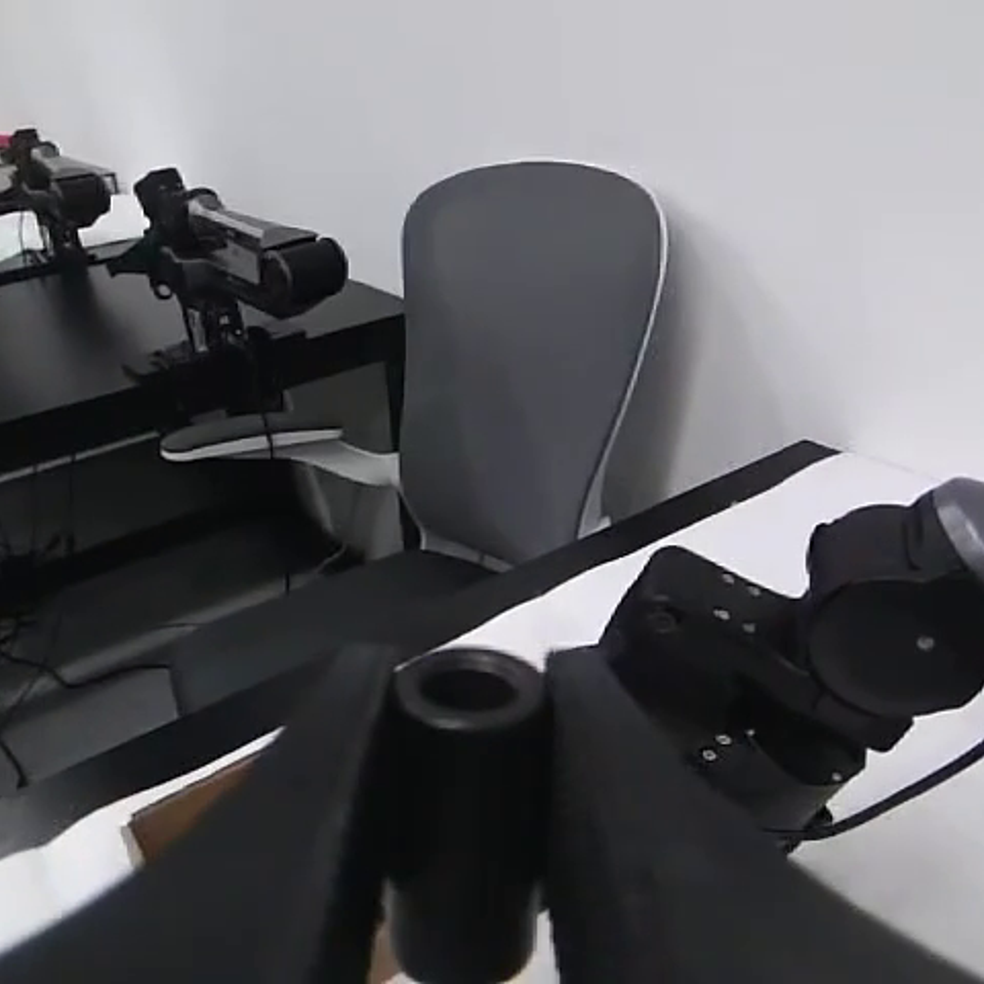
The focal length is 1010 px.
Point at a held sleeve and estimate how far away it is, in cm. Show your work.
Pixel: (466, 823)
Endpoints: (398, 814), (546, 819)
Span in pixels = √((546 − 398)² + (819 − 814)²) = 148 px
Actual span ≈ 1.5 cm
Depth = focal length × actual span ÷ span in pixels = 1010 × 1.5 ÷ 148 = 10.2 cm
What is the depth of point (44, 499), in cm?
249.0
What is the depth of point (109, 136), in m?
2.36
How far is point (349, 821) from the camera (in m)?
0.08
